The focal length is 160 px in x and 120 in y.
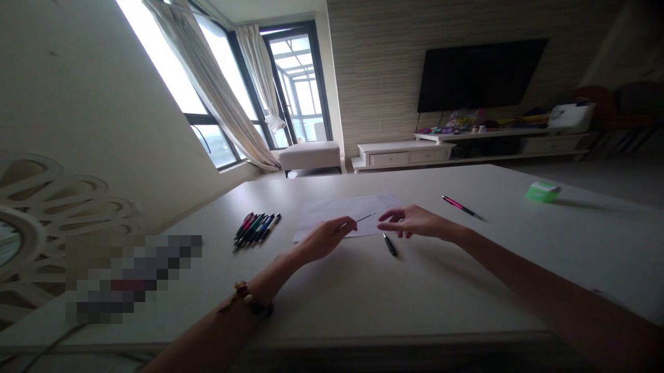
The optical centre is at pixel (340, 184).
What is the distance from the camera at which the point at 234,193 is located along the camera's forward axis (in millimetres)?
2187

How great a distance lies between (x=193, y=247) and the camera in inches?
15.01

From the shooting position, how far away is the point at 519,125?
190.1 centimetres

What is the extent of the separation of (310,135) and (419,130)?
4.037 m

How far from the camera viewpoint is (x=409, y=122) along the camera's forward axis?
1.984 meters

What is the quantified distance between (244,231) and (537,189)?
0.780m

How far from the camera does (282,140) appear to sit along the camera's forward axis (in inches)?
150.94

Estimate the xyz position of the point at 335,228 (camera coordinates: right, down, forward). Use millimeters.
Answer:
(-9, 106, 295)

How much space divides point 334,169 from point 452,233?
1.806 meters

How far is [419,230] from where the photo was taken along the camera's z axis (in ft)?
0.892

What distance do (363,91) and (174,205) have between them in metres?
2.184

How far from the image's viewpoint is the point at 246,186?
2248mm

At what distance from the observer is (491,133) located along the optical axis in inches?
66.94

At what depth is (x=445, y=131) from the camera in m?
1.790

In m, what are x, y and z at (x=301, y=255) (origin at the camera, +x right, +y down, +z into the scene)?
(-0.061, 0.150, 0.257)

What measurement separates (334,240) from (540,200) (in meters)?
0.572

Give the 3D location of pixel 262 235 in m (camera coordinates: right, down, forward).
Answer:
(-0.186, 0.163, 0.390)

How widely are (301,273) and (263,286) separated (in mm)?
55
